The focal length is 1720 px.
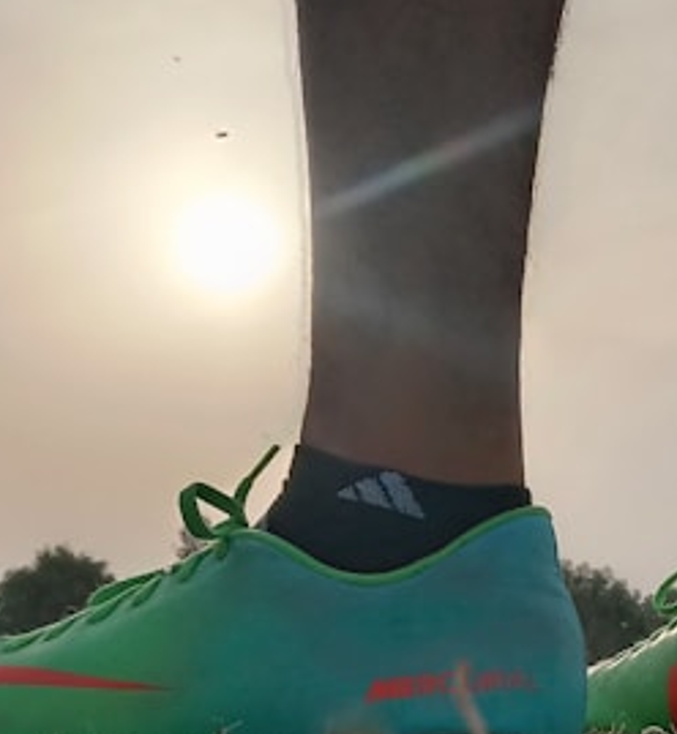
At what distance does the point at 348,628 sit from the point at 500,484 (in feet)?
0.81

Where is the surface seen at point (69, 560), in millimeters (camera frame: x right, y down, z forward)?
(-5893, 4248, 37560)

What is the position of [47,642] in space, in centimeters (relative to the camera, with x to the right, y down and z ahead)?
(-36, 34, 210)

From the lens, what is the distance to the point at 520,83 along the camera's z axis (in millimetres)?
1914

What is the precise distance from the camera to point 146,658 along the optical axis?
1958mm

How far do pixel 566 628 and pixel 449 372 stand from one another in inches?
12.9

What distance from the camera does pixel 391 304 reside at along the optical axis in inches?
73.8

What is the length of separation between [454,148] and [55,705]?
782 millimetres

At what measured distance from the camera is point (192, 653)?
1924 millimetres

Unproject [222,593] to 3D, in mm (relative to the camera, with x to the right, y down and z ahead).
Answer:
(-131, 256, 1931)

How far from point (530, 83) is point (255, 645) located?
27.1 inches

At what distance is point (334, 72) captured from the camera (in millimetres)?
1927

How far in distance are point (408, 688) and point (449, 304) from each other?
42 centimetres

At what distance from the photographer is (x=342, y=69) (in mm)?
1920

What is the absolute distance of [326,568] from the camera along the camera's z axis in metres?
1.89

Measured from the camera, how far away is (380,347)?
1888mm

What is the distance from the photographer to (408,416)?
74.6 inches

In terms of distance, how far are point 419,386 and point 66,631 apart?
0.55m
